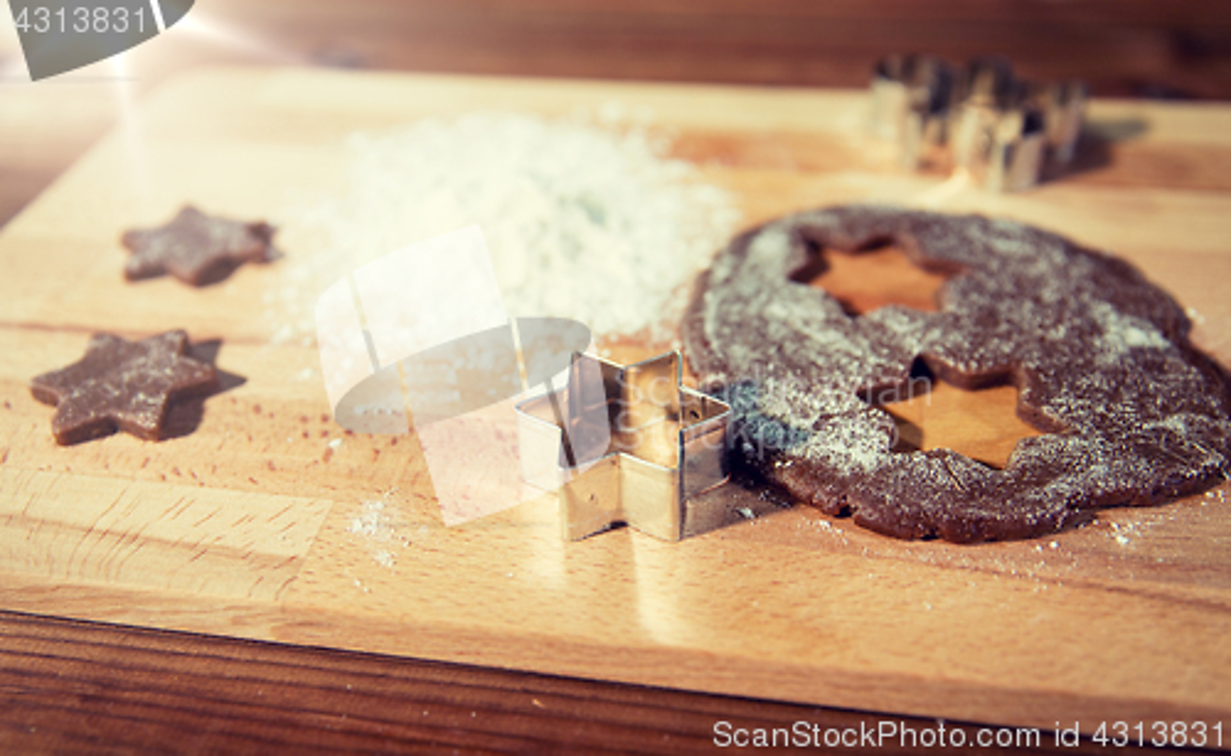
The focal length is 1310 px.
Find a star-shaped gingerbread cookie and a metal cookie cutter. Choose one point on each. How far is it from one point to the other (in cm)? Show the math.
Star-shaped gingerbread cookie: pixel (121, 387), depth ~ 33.3 cm
Metal cookie cutter: pixel (626, 446), depth ~ 31.7 cm
Difference across the image ~ 12.9 cm
Depth difference = 33.3 - 31.7 = 1.6 cm
Straight-line distance = sqrt(difference across the image**2 + depth difference**2) = sqrt(12.9**2 + 1.6**2) = 13.0 cm
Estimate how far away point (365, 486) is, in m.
0.313
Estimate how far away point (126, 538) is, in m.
0.303
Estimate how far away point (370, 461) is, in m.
0.319
